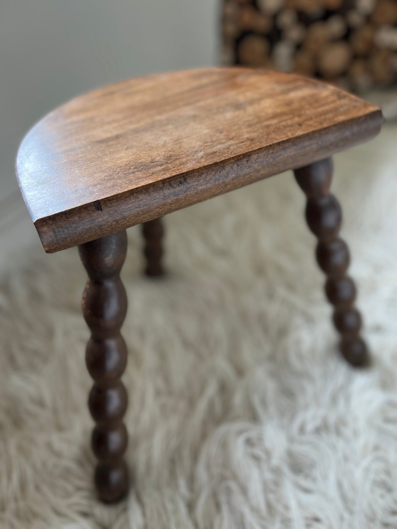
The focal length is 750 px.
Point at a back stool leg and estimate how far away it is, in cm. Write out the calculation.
Position in the image: (332, 256)
Endpoints: (311, 164), (358, 364)
Size in the image = sqrt((358 - 311)^2 + (364 - 164)^2) = 205 px
Actual size: about 20.0 cm
Depth = focal length * actual size / size in the image = 750 * 20.0 / 205 = 73.2 cm
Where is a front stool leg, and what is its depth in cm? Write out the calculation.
Position in the image: (106, 361)
Endpoints: (103, 238), (110, 501)
Size in the image = sqrt((110 - 103)^2 + (501 - 238)^2) = 263 px
Actual size: about 22.5 cm
Depth = focal length * actual size / size in the image = 750 * 22.5 / 263 = 64.2 cm
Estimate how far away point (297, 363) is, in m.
0.81
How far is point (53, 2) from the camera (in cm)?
95.4
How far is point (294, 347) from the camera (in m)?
0.82
